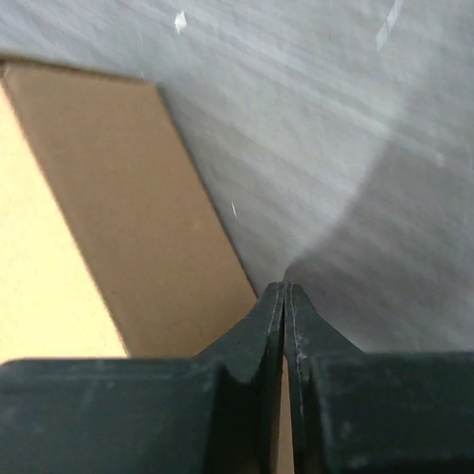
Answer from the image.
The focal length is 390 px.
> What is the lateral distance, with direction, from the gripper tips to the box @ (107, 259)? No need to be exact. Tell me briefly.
Something like 2 inches left.
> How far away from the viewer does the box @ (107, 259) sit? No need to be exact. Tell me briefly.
About 4 inches.
